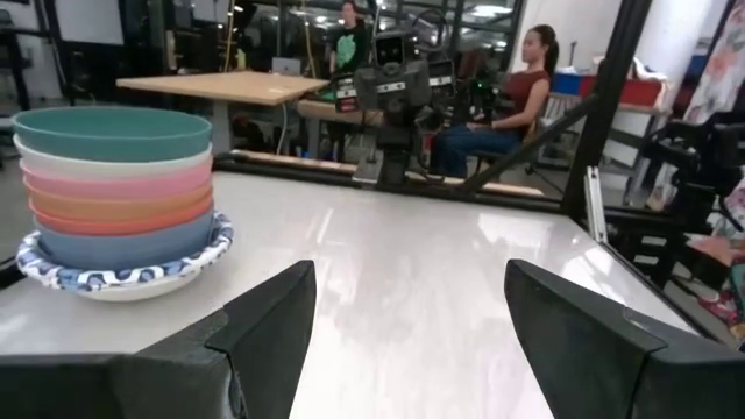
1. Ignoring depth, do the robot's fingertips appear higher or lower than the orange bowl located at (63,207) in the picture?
lower
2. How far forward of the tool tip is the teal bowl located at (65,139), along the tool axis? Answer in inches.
roughly 7.6 in
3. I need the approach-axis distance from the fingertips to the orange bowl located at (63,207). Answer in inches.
roughly 7.7 in
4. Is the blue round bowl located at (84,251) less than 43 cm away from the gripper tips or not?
yes
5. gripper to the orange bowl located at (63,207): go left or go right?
left
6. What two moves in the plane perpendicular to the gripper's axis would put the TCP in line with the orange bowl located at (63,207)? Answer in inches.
left 10.7 in and down 1.8 in
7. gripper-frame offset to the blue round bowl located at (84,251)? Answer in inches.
left 10.4 in, down 3.4 in and forward 7.7 in
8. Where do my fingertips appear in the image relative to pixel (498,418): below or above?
above
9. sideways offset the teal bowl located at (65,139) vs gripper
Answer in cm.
left 25.2 cm
